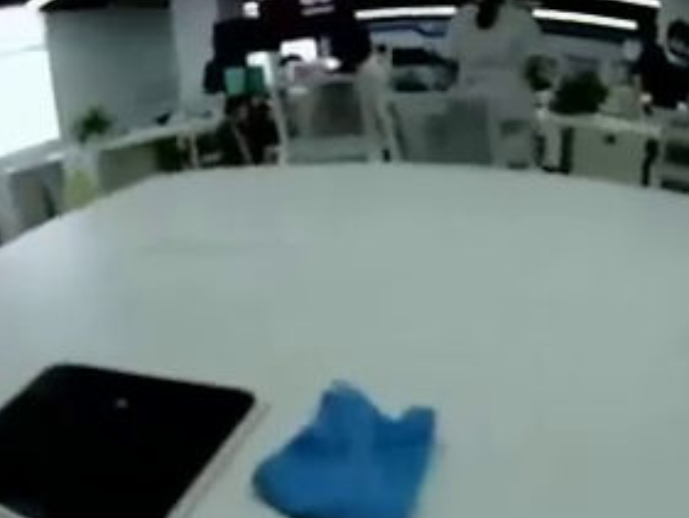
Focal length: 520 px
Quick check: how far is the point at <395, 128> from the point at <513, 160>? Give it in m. 0.46 metres
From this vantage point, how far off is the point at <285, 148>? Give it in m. 2.52 metres
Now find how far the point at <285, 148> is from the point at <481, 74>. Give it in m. 1.00 metres
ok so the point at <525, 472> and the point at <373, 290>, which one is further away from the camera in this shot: the point at <373, 290>
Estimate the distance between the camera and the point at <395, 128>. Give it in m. 1.94 metres
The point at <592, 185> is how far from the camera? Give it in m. 1.01 metres
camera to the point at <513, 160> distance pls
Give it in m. 1.92 metres
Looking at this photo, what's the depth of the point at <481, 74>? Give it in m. 2.34 metres
